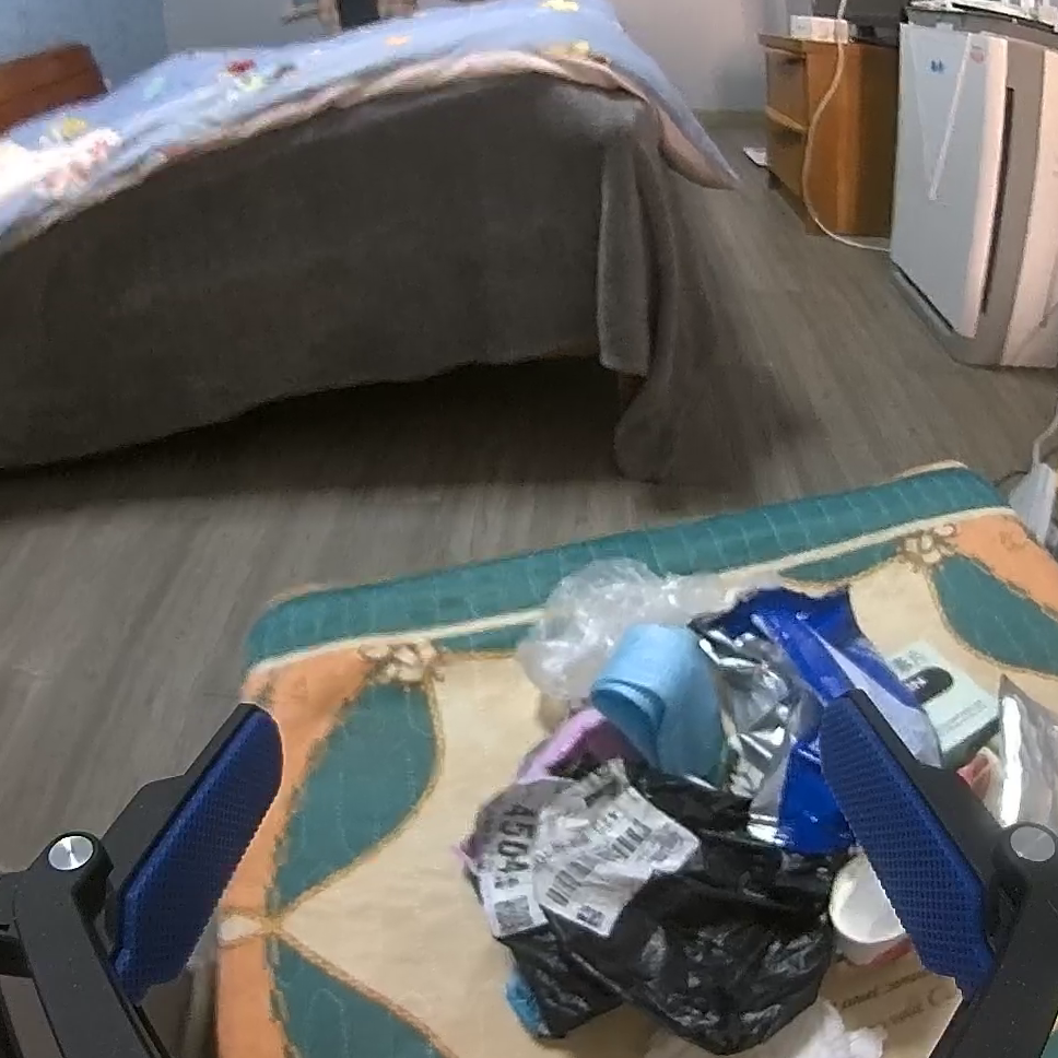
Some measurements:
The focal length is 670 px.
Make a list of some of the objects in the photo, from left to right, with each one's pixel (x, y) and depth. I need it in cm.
1. clear plastic bag: [585, 618], 33.3 cm
2. black plastic bag: [725, 949], 19.4 cm
3. small white box: [801, 26], 119.6 cm
4. blue snack wrapper: [821, 639], 28.1 cm
5. white paper cup: [868, 929], 18.1 cm
6. small white box: [961, 712], 26.7 cm

